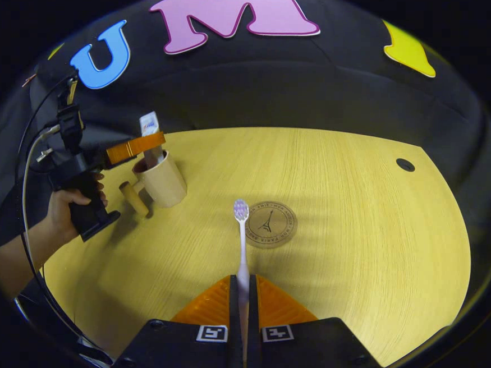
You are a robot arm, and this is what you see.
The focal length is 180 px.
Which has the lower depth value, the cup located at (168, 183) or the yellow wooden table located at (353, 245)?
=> The yellow wooden table
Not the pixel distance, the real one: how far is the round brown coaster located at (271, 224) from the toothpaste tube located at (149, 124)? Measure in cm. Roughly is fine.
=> 29 centimeters
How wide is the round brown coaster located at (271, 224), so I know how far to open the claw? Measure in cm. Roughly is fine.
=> 8 centimeters
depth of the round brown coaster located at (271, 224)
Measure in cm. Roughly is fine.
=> 27 centimeters
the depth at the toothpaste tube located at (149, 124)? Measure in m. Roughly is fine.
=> 0.27 meters
